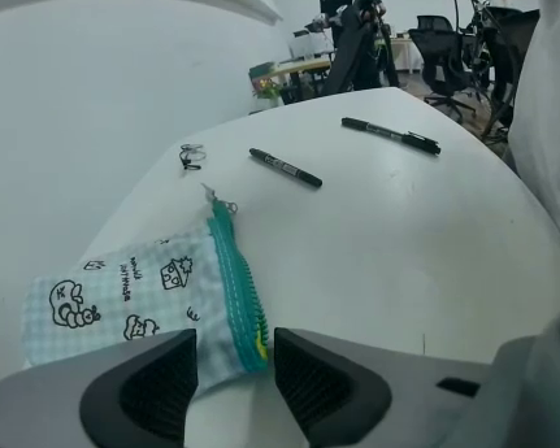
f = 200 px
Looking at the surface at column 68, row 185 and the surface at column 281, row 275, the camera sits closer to the surface at column 281, row 275.
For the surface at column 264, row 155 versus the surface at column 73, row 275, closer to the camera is the surface at column 73, row 275.
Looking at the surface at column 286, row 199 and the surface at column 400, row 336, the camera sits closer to the surface at column 400, row 336.
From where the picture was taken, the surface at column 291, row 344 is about 77 mm away.
